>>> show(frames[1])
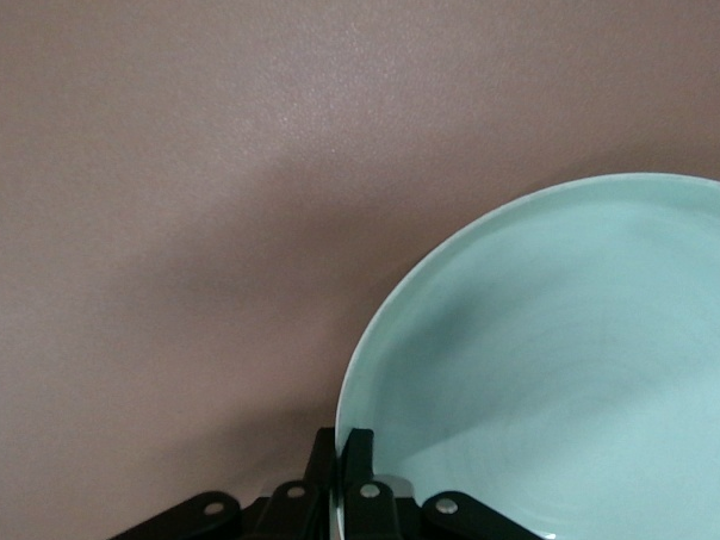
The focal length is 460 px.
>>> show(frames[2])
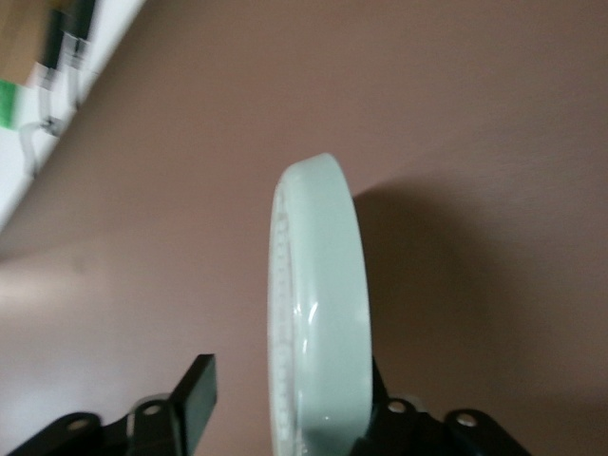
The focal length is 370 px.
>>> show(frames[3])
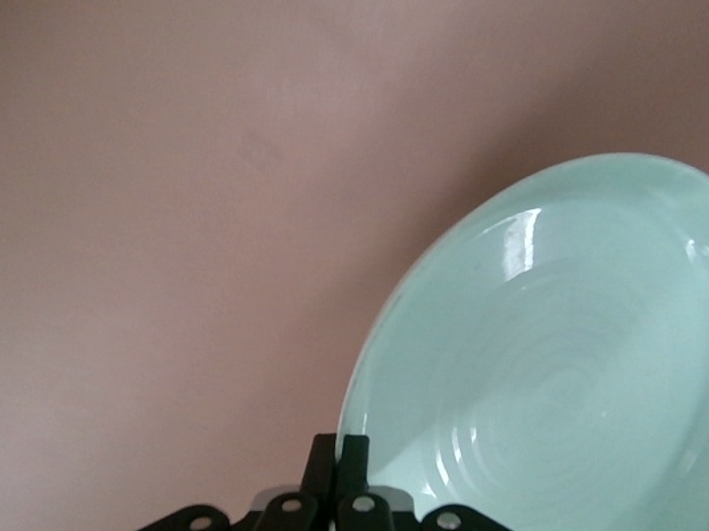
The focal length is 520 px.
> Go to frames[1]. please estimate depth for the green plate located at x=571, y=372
roughly 0.157 m
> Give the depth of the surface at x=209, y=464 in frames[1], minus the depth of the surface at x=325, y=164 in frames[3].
-0.193 m
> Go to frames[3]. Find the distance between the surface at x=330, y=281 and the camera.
roughly 0.397 m
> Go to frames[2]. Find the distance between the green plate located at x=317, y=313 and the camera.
roughly 0.118 m
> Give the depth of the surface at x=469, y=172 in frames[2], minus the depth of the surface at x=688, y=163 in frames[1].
0.069 m
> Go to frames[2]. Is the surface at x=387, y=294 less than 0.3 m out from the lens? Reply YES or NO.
YES
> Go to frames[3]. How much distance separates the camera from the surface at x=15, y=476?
roughly 0.541 m
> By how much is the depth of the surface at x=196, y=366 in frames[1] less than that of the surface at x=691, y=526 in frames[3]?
0.030 m
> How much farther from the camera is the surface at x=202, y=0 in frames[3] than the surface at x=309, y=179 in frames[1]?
0.185 m
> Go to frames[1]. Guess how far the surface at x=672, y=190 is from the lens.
roughly 0.134 m
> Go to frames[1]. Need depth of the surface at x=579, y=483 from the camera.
roughly 0.164 m
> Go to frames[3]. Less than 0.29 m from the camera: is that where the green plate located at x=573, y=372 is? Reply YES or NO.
YES
